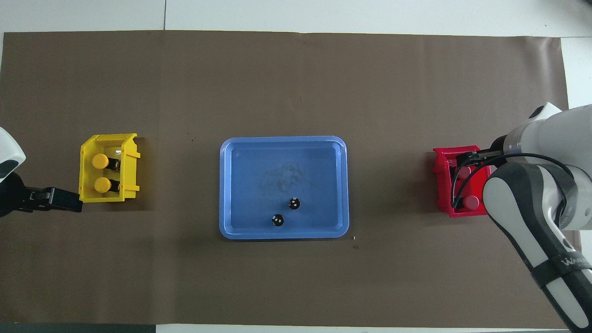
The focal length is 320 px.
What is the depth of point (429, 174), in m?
0.85
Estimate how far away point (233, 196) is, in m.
0.83
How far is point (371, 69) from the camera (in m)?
0.89
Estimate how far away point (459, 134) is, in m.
0.87
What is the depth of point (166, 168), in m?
0.85
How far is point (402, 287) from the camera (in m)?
0.82
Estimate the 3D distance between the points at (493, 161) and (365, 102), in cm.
36.3
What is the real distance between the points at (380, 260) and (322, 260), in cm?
15.3
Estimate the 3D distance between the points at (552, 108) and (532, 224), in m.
0.27
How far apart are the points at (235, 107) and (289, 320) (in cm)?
58.2
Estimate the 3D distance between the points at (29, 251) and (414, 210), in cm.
102.8
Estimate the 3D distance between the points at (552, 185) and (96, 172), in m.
0.94
